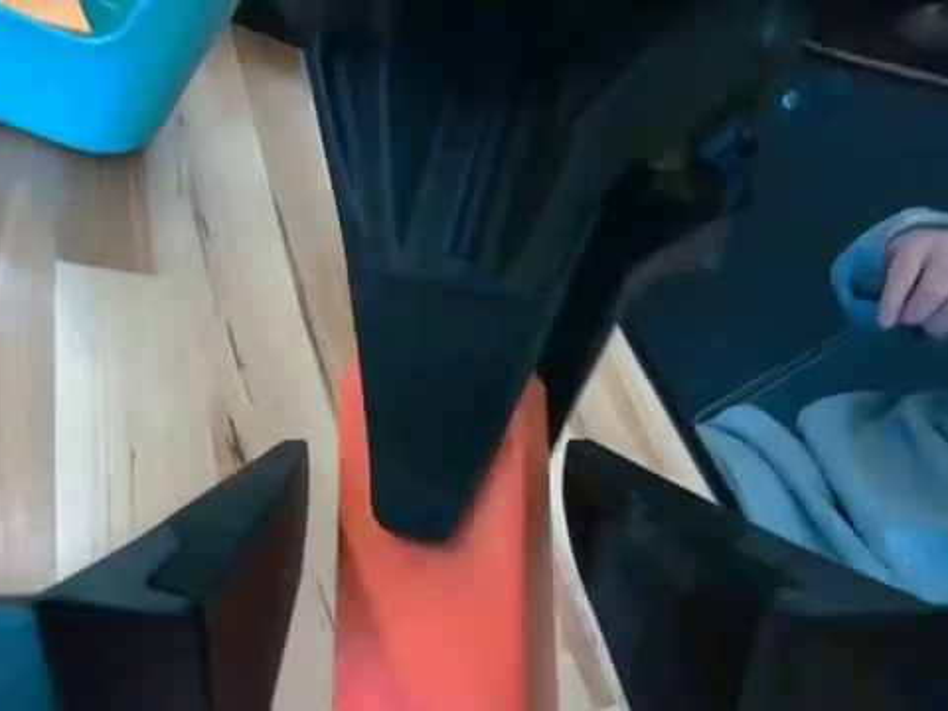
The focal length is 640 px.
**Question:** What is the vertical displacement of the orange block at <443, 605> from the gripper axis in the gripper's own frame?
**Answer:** I'd say 12 mm down.

